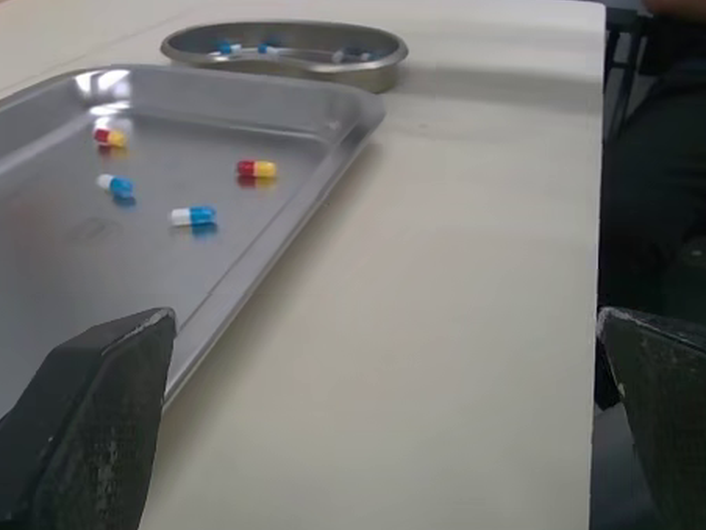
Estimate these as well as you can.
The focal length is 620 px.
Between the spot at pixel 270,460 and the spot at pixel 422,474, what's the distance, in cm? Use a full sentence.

The vector from the spot at pixel 270,460 to the spot at pixel 422,474 has a length of 4.3 centimeters.

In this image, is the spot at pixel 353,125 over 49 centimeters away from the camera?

No

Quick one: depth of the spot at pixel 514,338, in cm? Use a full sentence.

From the viewpoint of this photo, the spot at pixel 514,338 is 22.1 centimeters away.

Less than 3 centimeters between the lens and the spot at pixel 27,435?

No

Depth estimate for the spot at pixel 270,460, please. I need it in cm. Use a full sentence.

Relative to the camera, the spot at pixel 270,460 sits at a depth of 17.5 centimeters.

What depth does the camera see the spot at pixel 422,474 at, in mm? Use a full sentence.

From where the picture was taken, the spot at pixel 422,474 is about 172 millimeters away.

